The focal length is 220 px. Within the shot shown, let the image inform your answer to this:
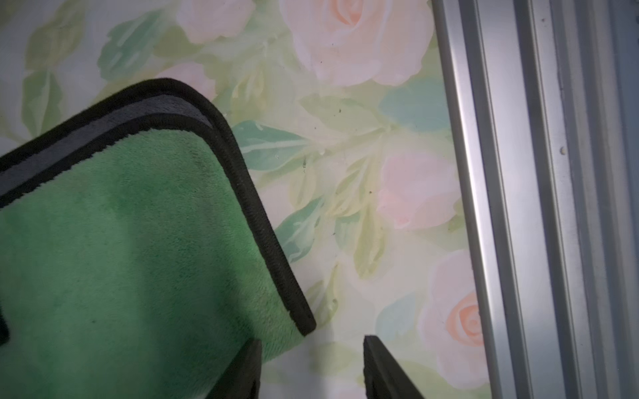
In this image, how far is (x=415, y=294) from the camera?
0.432 ft

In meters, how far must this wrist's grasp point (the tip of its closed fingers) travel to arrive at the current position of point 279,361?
0.054

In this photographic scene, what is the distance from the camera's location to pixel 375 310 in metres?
0.131

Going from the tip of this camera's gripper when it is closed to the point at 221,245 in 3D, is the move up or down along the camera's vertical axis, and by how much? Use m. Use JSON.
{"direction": "up", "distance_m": 0.030}

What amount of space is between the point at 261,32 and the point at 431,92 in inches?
3.96

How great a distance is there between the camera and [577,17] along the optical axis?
0.411ft

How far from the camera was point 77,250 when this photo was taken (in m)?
0.122

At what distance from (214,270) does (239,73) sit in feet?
0.343

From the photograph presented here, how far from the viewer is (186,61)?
12.3cm

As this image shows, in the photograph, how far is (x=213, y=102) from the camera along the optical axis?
0.408 feet

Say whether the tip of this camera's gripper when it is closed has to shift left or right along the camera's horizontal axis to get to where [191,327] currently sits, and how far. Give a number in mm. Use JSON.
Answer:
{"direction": "left", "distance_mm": 70}

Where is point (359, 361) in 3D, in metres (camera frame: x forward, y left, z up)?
(0.132, -0.026, -0.086)

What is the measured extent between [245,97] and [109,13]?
84mm

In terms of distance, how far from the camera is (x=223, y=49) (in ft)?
0.406

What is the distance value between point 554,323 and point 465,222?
0.080 m

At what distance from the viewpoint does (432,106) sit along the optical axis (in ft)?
0.417

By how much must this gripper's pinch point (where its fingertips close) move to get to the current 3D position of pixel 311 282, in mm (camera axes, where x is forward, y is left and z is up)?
(34, 2, 9)

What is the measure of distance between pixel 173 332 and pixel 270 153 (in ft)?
0.359

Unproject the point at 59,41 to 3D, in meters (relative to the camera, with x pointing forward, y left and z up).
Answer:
(0.122, 0.140, 0.085)

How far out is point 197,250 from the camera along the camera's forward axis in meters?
0.125

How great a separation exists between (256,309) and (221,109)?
10.7cm

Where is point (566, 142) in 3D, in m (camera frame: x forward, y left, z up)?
(0.129, -0.146, 0.035)
